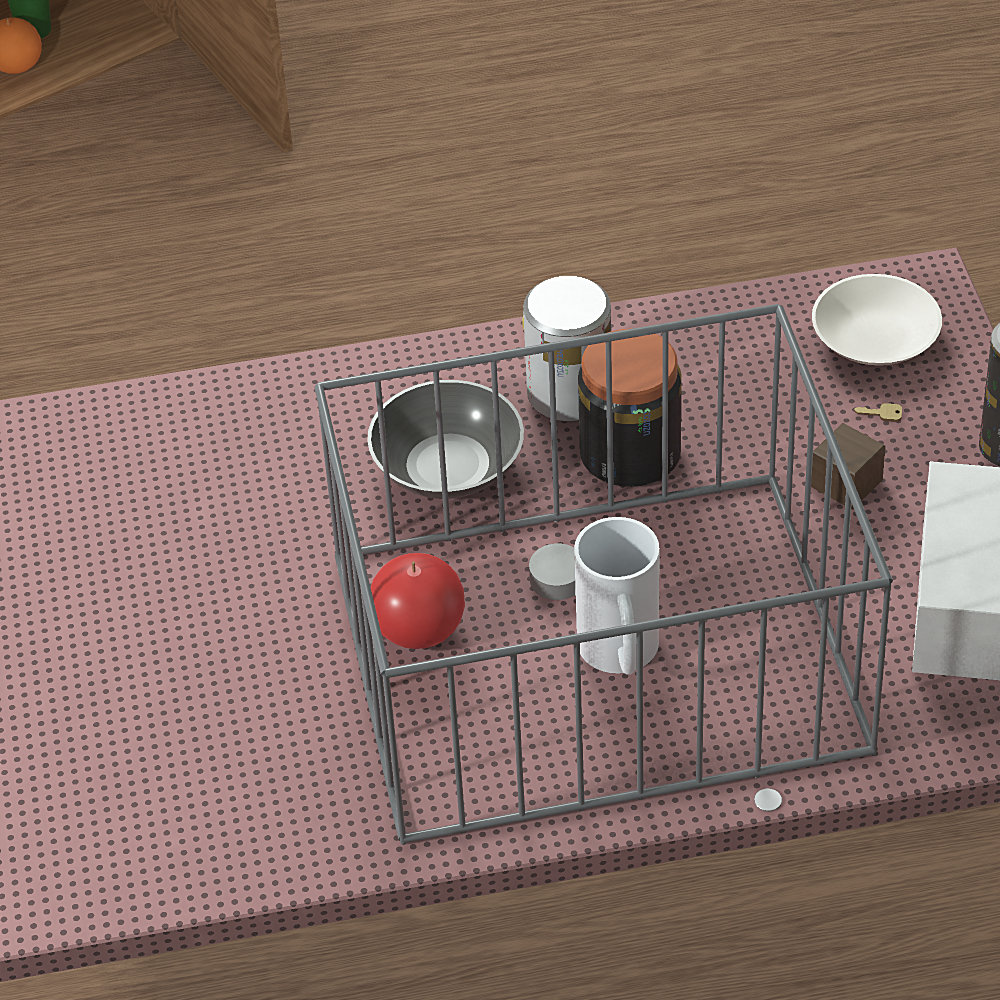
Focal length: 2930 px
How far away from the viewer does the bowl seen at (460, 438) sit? 2.51 m
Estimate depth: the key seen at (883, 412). 2.52 m
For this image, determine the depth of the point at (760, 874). 3.09 m
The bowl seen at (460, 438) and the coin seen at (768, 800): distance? 0.46 m
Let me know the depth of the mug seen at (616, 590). 2.26 m
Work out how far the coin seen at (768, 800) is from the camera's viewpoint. 2.24 m
